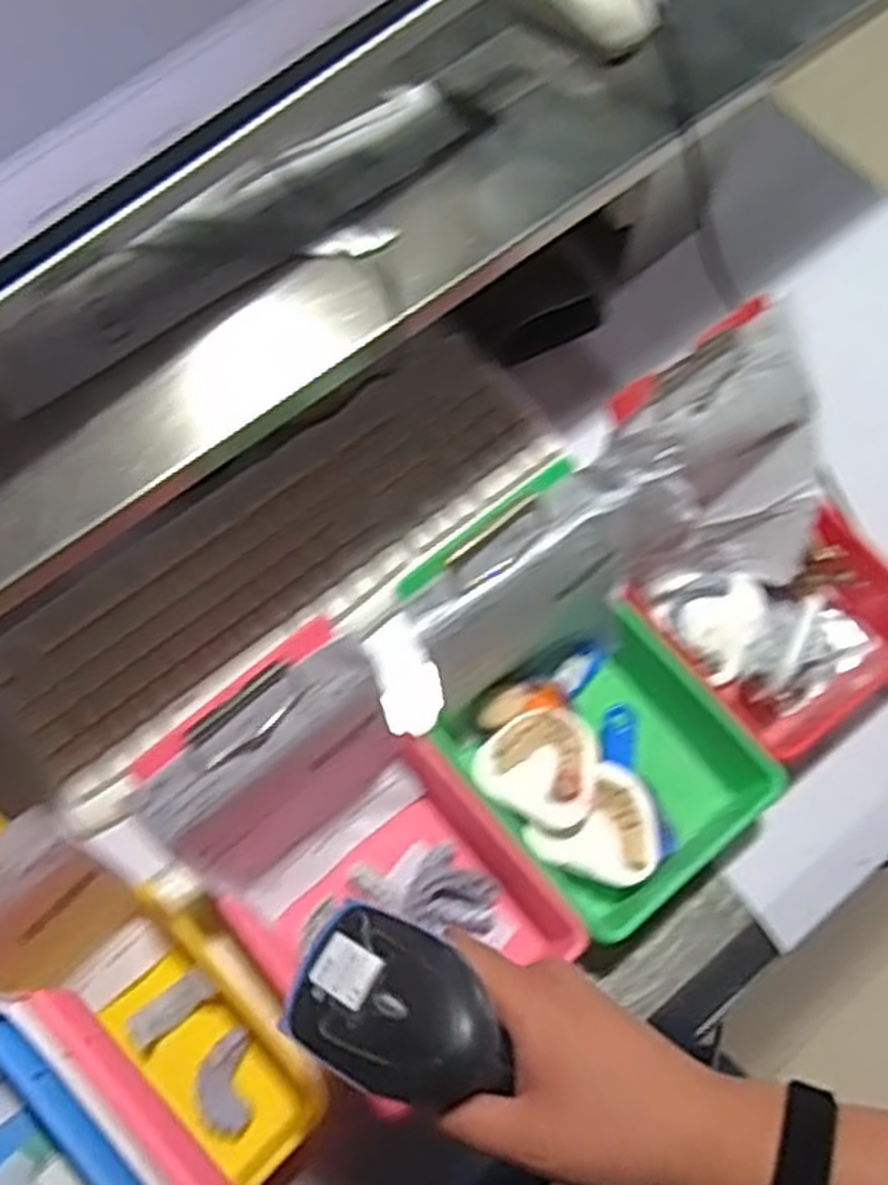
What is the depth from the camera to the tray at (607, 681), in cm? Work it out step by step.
Opposite edges: (463, 533), (745, 834)
Physical size across the view ≈ 26.9 cm
Size in the image = √((745 - 463)² + (834 - 533)²) = 412 px
Focal length ≈ 1000 px
Distance from the camera = focal length × physical size / size in the image = 1000 × 26.9 / 412 = 65.3 cm
